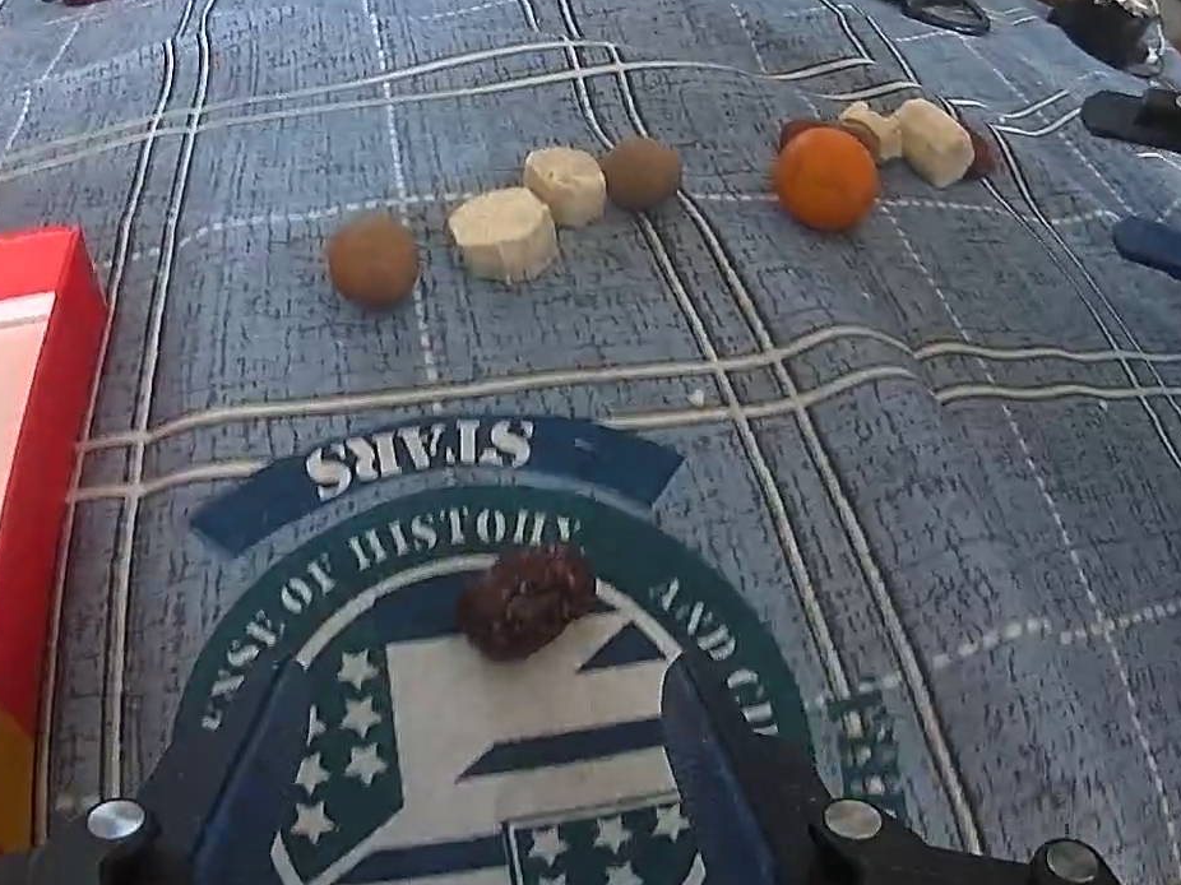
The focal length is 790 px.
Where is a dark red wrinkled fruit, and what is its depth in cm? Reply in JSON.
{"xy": [527, 605], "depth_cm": 14.4}
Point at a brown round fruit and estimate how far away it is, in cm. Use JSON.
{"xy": [374, 258], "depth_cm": 18.6}
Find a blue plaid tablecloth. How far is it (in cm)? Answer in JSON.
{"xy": [941, 494], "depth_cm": 16.1}
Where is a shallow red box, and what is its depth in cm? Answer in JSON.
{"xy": [55, 417], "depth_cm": 15.6}
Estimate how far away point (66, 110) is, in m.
0.27
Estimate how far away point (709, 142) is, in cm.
24.5
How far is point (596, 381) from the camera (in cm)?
18.4
